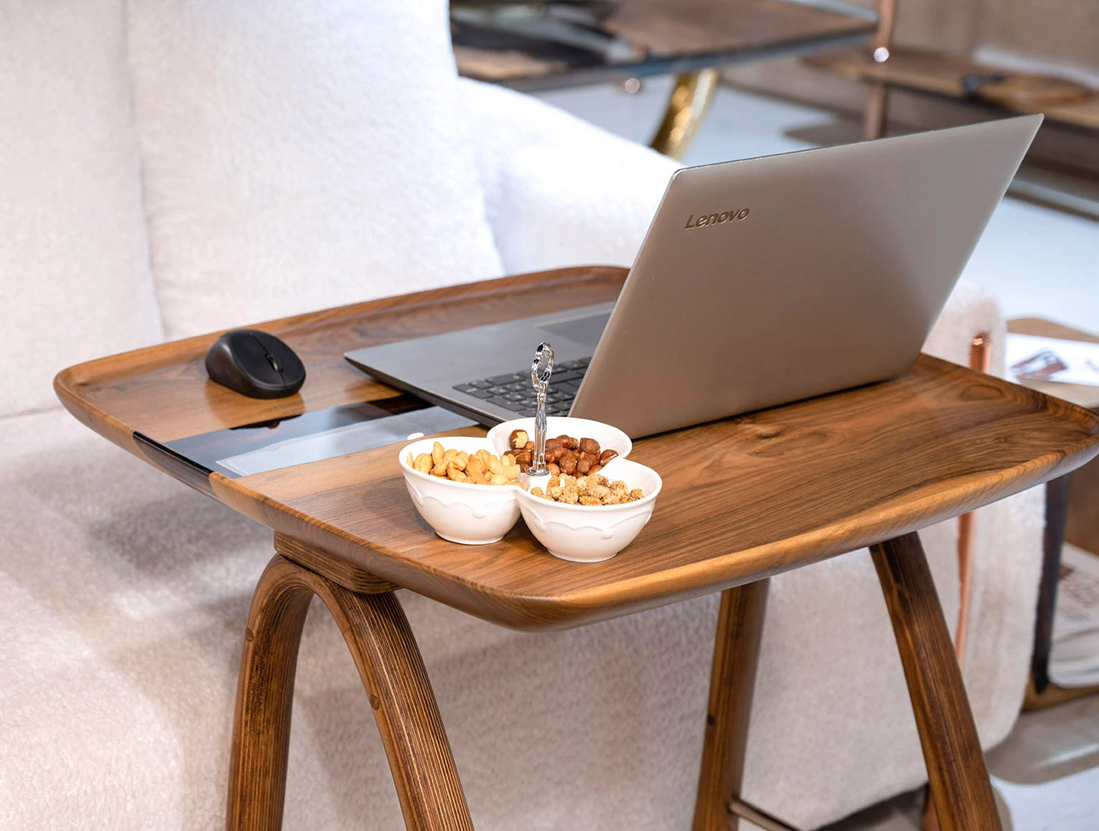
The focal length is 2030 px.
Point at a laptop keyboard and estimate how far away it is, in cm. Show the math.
Location: (524, 391)
Opposite edges: (454, 388), (579, 383)
Apparent span = sqrt((579 - 454)**2 + (388 - 383)**2) = 125 px
Physical span ~ 11.1 cm
Depth = focal length * physical span / apparent span = 2030 * 11.1 / 125 = 180.3 cm
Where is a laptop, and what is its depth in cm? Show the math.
Location: (746, 291)
Opposite edges: (395, 385), (1037, 126)
Apparent span = sqrt((1037 - 395)**2 + (385 - 126)**2) = 692 px
Physical span ~ 58.1 cm
Depth = focal length * physical span / apparent span = 2030 * 58.1 / 692 = 170.4 cm
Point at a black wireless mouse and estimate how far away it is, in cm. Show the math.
Location: (255, 364)
Opposite edges: (208, 351), (304, 378)
Apparent span = sqrt((304 - 208)**2 + (378 - 351)**2) = 100 px
Physical span ~ 9.0 cm
Depth = focal length * physical span / apparent span = 2030 * 9.0 / 100 = 182.7 cm
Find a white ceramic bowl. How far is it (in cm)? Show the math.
Location: (563, 429)
Opposite edges: (489, 430), (629, 437)
Apparent span = sqrt((629 - 489)**2 + (437 - 430)**2) = 140 px
Physical span ~ 10.9 cm
Depth = focal length * physical span / apparent span = 2030 * 10.9 / 140 = 158.1 cm
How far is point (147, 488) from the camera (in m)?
2.165
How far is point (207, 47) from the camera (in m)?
2.388
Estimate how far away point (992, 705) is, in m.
2.533
